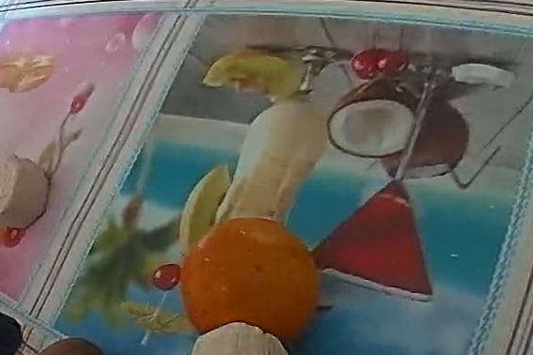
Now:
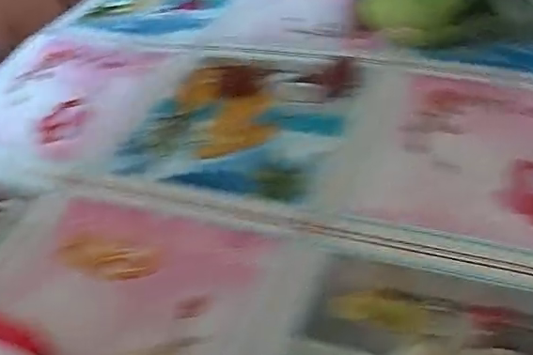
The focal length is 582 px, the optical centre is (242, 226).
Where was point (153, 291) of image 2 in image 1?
[51, 94]
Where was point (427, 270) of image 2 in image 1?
[309, 16]
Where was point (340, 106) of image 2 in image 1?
out of view
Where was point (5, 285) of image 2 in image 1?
out of view
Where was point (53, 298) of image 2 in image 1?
out of view
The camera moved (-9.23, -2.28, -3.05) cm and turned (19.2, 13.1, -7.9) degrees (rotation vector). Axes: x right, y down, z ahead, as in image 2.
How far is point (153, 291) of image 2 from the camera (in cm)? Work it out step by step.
Same point in image 1: (51, 94)
Lens distortion: too large to triangulate
Estimated depth ≈ 25.0 cm
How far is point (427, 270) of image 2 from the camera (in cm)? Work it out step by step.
Same point in image 1: (309, 16)
Lens distortion: too large to triangulate
Estimated depth ≈ 22.9 cm
